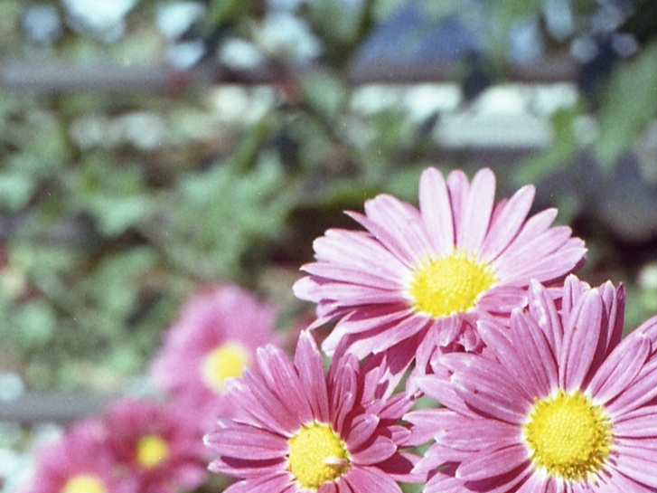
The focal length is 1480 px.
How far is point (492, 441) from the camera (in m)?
0.238
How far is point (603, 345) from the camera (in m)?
0.243
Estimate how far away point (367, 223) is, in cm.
26.6
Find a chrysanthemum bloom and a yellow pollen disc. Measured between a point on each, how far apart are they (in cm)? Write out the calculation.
Chrysanthemum bloom: at (568, 434), depth ≈ 24.6 cm
Yellow pollen disc: at (568, 435), depth ≈ 24.6 cm
Difference in the image plane ≈ 0.0 cm
Depth difference = 24.6 - 24.6 = 0.0 cm
Straight-line distance = √(difference in the image plane² + depth difference²) = √(0.0² + 0.0²) = 0.0 cm
